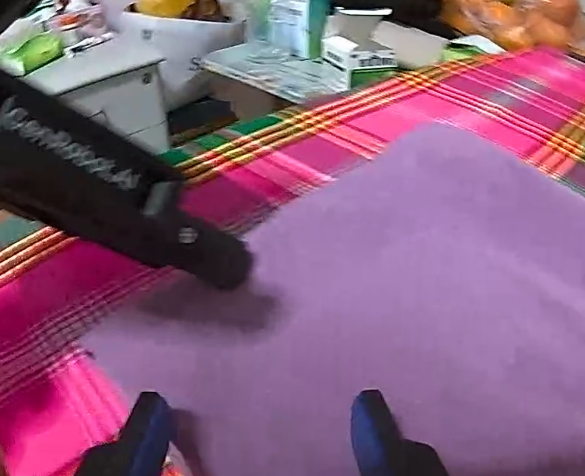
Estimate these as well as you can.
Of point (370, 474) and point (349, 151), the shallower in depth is point (370, 474).
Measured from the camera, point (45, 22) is 944 mm away.
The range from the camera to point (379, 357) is 157 mm.
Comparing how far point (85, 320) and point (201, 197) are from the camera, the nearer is point (85, 320).
